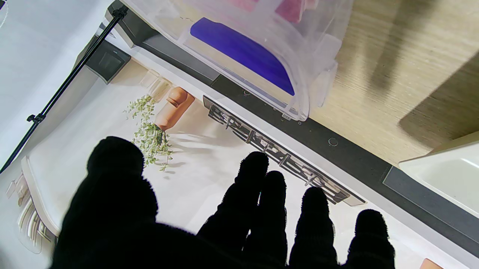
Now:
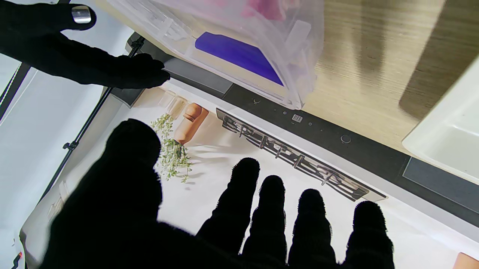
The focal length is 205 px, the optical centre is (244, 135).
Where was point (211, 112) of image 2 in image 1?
[198, 99]
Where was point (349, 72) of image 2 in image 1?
[355, 85]
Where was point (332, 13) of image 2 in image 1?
[356, 24]
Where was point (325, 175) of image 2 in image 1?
[309, 176]
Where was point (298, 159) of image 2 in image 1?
[284, 158]
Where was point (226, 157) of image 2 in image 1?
[210, 148]
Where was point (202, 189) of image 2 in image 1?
[183, 179]
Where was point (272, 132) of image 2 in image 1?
[260, 127]
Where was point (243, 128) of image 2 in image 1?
[230, 120]
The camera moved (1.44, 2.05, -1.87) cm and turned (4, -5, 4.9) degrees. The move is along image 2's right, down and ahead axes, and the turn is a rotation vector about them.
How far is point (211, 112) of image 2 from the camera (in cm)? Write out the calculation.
Match in image 1: (198, 99)
Lens distortion: small
Corrected for the turn = (198, 99) rotated by (-4, 5, -4.9) degrees = (215, 117)
Disparity in y = 117 - 112 = 5 px, too small to triangulate
Depth ≈ 74.4 cm
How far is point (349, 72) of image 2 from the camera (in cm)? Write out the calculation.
Match in image 1: (355, 85)
Lens distortion: small
Corrected for the turn = (355, 85) rotated by (-4, 5, -4.9) degrees = (373, 87)
Disparity in x = 373 - 349 = 24 px
Pixels from centre = 373 - 244 = 129 px
Depth = (focal length · move right - pixels from centre · move ahead) / disparity = (205 · 1.44 - 129 · (-1.87)) / 24 = (295.2 - (-241.23)) / 24 = 536.43 / 24 = 22.4 cm
